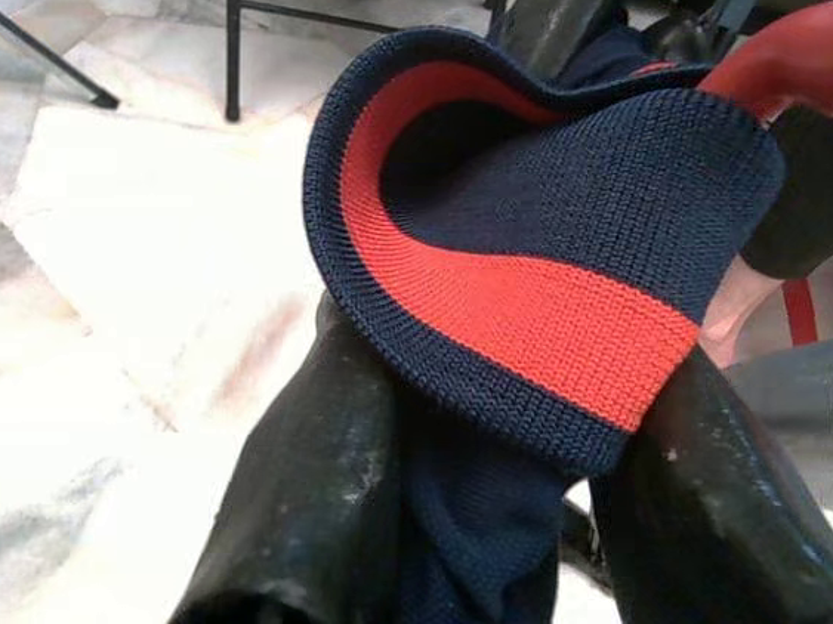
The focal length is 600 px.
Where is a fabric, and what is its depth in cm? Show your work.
Pixel: (525, 240)
Opposite edges: (325, 104), (703, 312)
Apparent span = sqrt((703 - 325)^2 + (312 - 104)^2) = 431 px
Actual span ≈ 4.9 cm
Distance from the camera = focal length * actual span / apparent span = 600 * 4.9 / 431 = 6.8 cm
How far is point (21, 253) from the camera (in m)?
0.793
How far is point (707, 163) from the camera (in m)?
0.064
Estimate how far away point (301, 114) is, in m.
0.980
